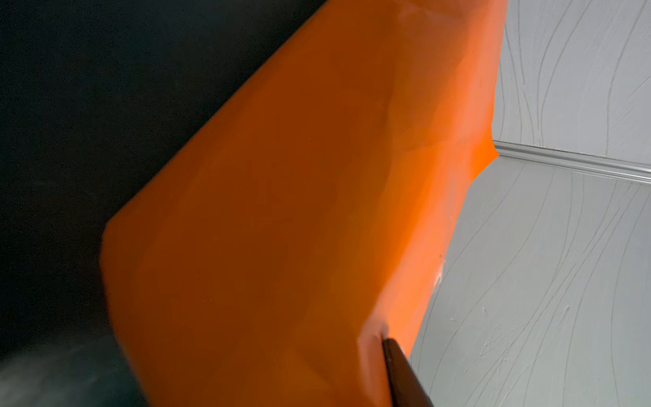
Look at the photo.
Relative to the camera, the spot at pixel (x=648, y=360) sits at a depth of 48cm.
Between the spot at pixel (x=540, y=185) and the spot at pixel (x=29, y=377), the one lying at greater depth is the spot at pixel (x=540, y=185).
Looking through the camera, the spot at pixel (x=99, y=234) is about 8cm away.
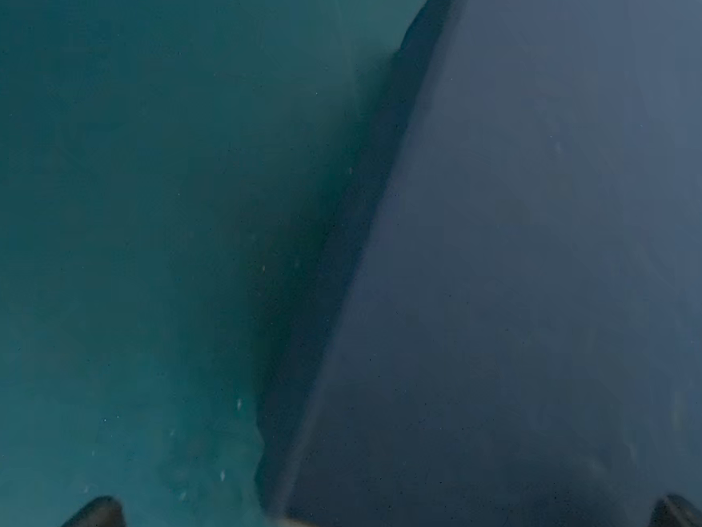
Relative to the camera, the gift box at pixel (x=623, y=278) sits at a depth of 10cm.
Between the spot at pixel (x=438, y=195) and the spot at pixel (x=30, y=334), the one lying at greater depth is the spot at pixel (x=30, y=334).
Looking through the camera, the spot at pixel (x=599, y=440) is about 10cm away.
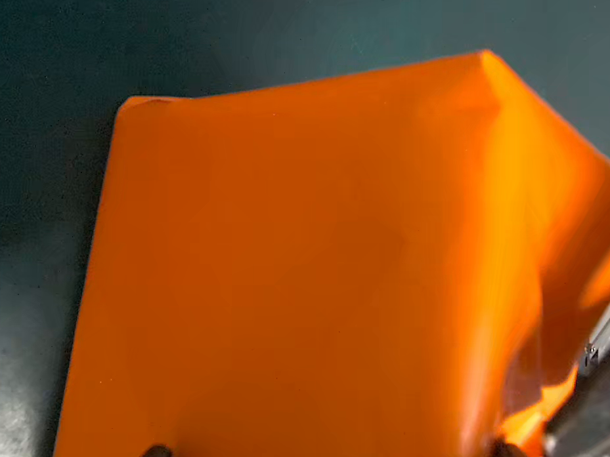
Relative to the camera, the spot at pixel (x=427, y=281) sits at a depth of 8cm.
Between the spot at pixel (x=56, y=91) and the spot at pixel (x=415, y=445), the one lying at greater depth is the spot at pixel (x=56, y=91).
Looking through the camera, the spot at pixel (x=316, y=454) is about 9cm away.
